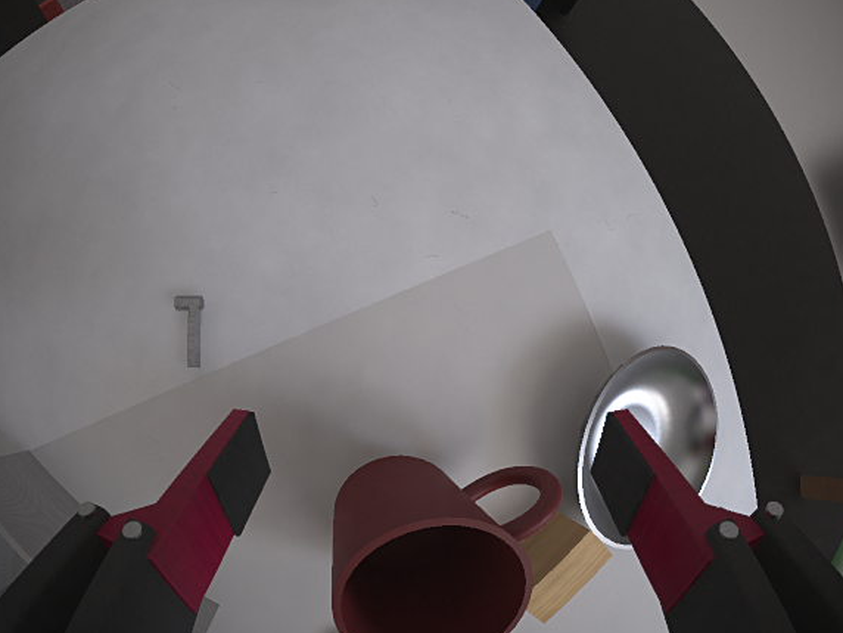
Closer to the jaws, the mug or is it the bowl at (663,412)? The mug is nearer.
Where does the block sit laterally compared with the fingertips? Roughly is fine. Approximately 7 centimeters to the right.
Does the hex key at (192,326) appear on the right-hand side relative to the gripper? no
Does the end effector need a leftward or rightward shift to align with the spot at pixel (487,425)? Right.
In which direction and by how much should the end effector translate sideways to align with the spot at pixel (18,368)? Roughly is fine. Best guess: 28 centimeters to the left.
